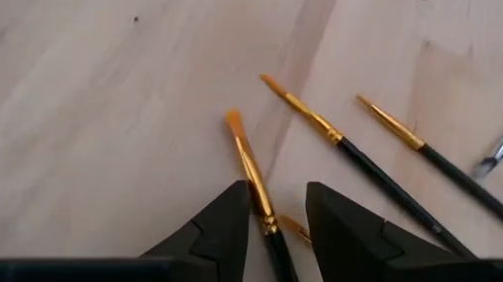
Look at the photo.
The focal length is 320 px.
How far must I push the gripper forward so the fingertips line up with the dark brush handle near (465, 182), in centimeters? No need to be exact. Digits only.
1
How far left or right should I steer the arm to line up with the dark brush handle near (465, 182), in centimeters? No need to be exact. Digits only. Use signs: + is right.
7
